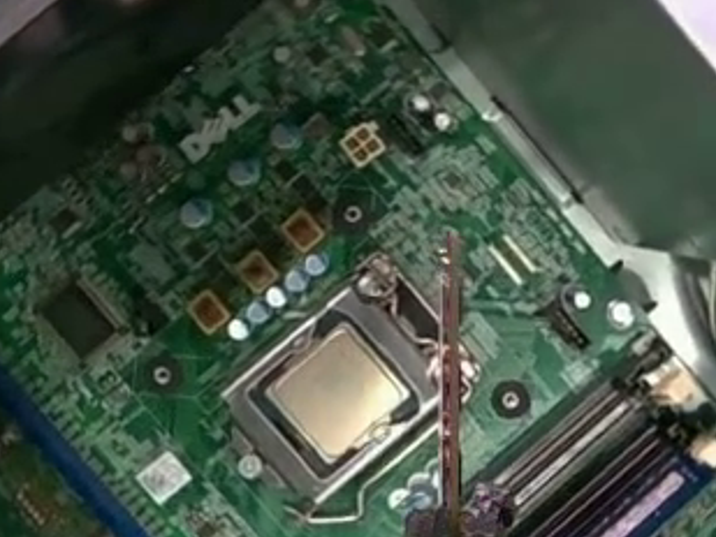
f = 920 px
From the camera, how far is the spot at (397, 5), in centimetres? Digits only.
28.0
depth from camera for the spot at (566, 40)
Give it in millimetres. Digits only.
190
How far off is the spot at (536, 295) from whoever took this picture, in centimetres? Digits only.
28.4
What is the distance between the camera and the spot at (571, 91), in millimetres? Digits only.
214
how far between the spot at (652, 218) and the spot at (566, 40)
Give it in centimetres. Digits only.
6.6
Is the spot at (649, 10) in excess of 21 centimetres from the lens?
no
